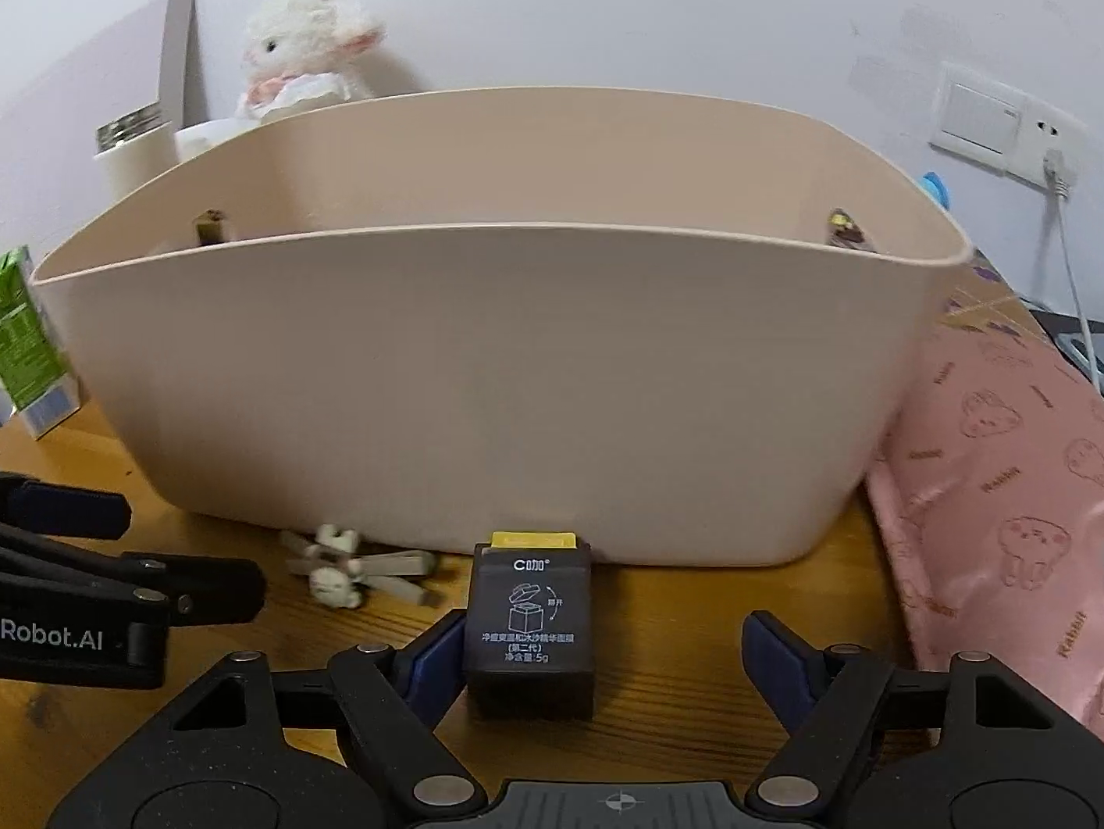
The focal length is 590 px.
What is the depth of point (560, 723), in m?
0.15
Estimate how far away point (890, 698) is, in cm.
8.3
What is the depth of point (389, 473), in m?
0.15
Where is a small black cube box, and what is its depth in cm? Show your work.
Pixel: (529, 623)
Opposite edges: (466, 625), (590, 625)
Span in pixels = 590 − 466 = 124 px
Real span ≈ 2.7 cm
Distance = focal length × real span / span in pixels = 590 × 2.7 / 124 = 12.8 cm
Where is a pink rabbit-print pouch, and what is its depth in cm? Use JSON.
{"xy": [1002, 478], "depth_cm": 15.4}
